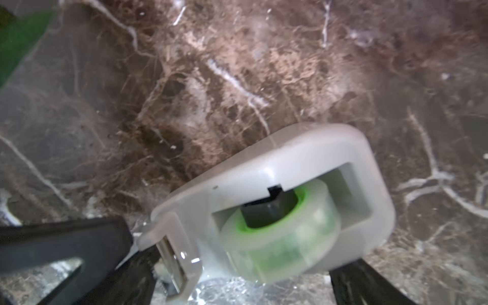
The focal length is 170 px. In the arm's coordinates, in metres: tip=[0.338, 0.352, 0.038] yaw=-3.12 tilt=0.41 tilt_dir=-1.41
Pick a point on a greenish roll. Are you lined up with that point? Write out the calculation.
Greenish roll: pixel (272, 252)
Spot straight below the gripper: (246, 226)
Gap right in the image ≈ 0.011 m
Gap up in the image ≈ 0.020 m (measured in the arm's xy plane; from this camera angle, the point appears below the landing spot)
Image right, in the arm's axes = (cos(yaw), sin(yaw)) = (cos(-3.12), sin(-3.12)) = (-1.000, -0.022)
Image up, in the arm's axes = (-sin(yaw), cos(yaw)) = (0.022, -1.000)
Move = gap right · image right + gap up · image up = 0.011 · (-1.000, -0.022) + 0.020 · (0.022, -1.000) = (-0.011, -0.020) m
Target = tip + move = (0.338, 0.352) + (-0.011, -0.020) = (0.327, 0.332) m
Length of the move = √((-0.011)² + (-0.020)²) = 0.023 m
Lined up (within 0.02 m)? 0.023 ≥ 0.02, so no
